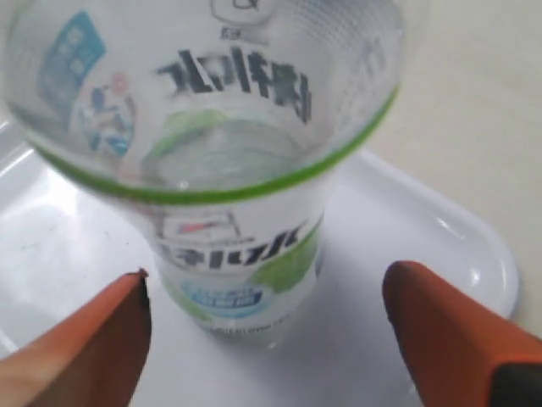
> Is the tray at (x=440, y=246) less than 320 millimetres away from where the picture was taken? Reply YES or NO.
YES
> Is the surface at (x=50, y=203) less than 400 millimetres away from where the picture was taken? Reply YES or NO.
YES
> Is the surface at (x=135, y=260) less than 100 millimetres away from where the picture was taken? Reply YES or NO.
NO
